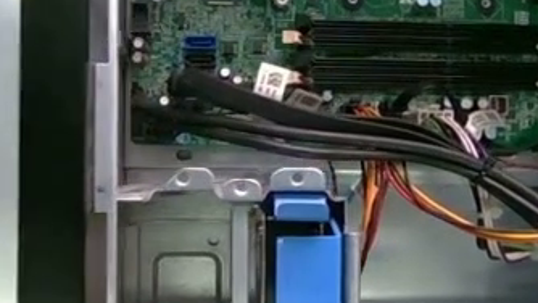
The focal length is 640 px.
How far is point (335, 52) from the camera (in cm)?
34.2
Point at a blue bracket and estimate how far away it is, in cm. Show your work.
Pixel: (310, 260)
Edges: (276, 257), (342, 257)
Size in pixels = 342 - 276 = 66 px
Physical size ≈ 2.1 cm
Depth = focal length * physical size / size in pixels = 640 * 2.1 / 66 = 20.4 cm
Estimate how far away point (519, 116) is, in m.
0.354
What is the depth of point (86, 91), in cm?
18.2
